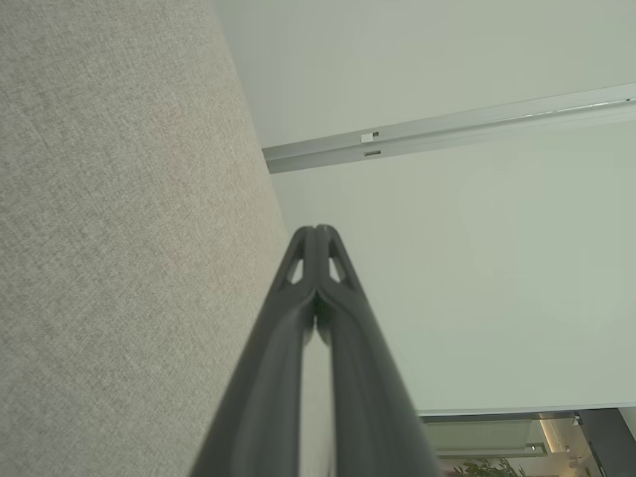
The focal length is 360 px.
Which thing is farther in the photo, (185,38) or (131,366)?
(185,38)

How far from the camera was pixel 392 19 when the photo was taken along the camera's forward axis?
58.9 cm

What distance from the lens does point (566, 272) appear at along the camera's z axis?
842 millimetres

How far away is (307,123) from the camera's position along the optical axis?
0.724m

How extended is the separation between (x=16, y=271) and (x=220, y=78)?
25.3cm

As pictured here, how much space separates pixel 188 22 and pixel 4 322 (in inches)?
10.08

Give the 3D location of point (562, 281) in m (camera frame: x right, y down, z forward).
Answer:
(0.579, 0.101, 0.859)

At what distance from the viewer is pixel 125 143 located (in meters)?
0.193

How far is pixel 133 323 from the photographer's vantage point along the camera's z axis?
0.192m

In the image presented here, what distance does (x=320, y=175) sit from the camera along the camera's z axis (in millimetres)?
800

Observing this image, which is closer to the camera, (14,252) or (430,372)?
(14,252)

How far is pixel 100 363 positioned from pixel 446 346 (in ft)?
3.383

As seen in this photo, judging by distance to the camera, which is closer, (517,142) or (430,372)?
(517,142)

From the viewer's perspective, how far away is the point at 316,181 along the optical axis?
0.811 meters

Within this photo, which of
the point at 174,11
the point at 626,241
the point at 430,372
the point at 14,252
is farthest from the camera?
the point at 430,372

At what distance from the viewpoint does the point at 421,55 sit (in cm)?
61.5

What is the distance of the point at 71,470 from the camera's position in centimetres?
15.3

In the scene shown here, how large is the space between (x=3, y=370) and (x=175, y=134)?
168 millimetres

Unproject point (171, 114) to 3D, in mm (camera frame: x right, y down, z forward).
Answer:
(-100, -85, 237)

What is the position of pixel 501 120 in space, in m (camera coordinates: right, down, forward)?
(0.344, -0.222, 0.663)

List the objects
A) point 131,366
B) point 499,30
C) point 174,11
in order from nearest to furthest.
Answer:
1. point 131,366
2. point 174,11
3. point 499,30

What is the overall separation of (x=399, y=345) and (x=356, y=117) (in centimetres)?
69.3
